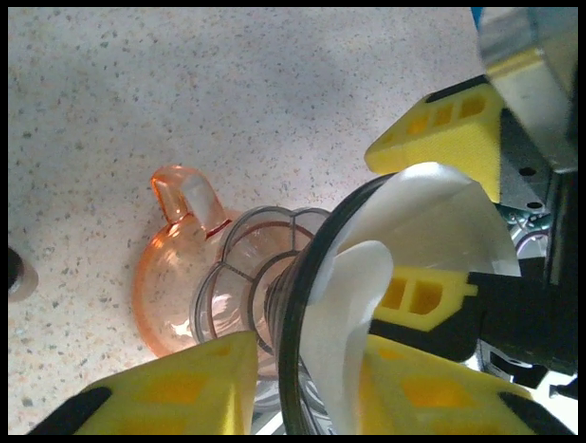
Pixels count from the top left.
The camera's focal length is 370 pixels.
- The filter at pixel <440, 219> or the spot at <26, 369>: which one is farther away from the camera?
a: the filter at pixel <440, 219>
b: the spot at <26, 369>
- b
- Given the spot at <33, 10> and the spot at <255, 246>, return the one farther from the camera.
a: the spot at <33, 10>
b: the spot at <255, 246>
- a
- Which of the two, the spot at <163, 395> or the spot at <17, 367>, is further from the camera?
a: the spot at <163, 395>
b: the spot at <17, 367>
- b
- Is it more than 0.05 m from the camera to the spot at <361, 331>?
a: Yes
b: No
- a
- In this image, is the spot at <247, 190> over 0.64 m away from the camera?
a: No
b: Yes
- a
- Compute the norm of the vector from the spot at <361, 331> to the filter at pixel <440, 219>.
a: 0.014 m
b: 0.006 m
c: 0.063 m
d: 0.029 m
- c
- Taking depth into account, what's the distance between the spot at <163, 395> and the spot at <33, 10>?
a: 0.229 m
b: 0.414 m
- a
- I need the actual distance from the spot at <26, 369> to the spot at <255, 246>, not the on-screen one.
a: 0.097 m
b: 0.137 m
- b
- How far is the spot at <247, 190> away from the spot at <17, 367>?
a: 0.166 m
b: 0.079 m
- a
